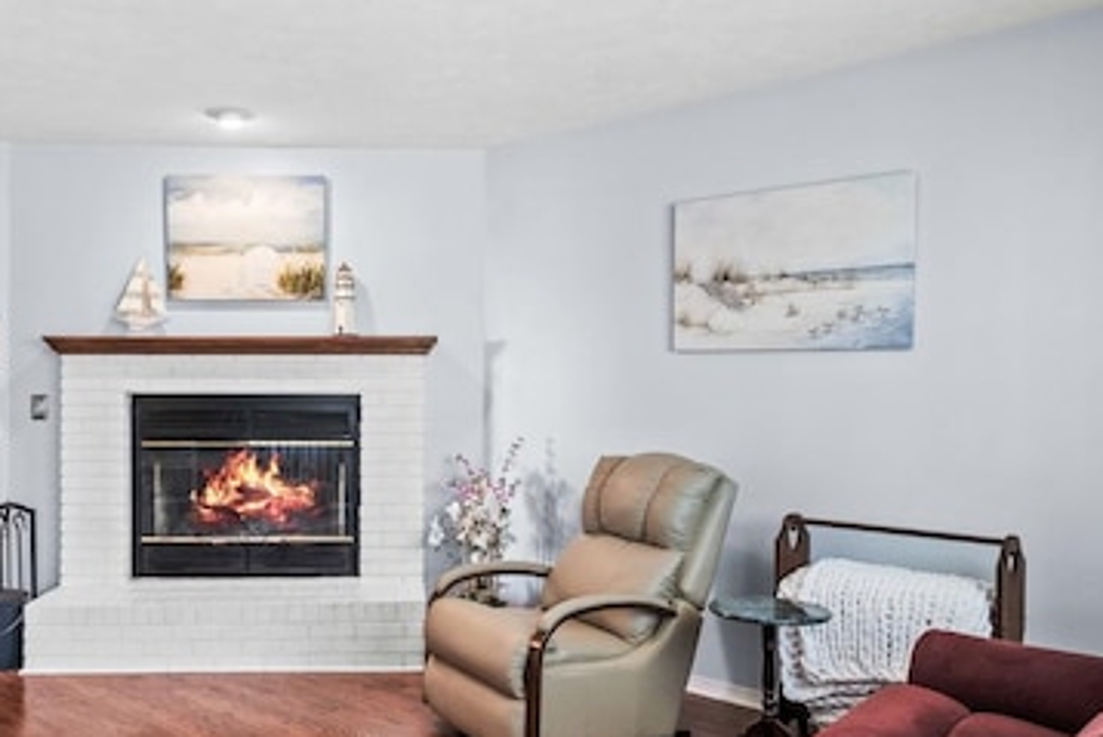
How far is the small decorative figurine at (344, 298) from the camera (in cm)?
470.7
